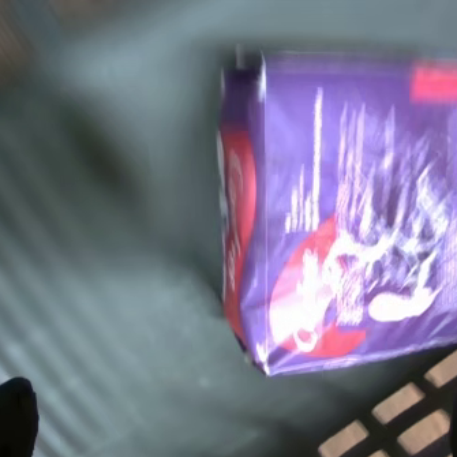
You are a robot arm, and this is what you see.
The in-plane displacement between the gripper axis and the purple packet at pixel (363, 138) amounts to 4.9 cm right and 3.5 cm up.
The purple packet at pixel (363, 138) lies ahead of the gripper tips, along the gripper axis, by 9.9 cm.
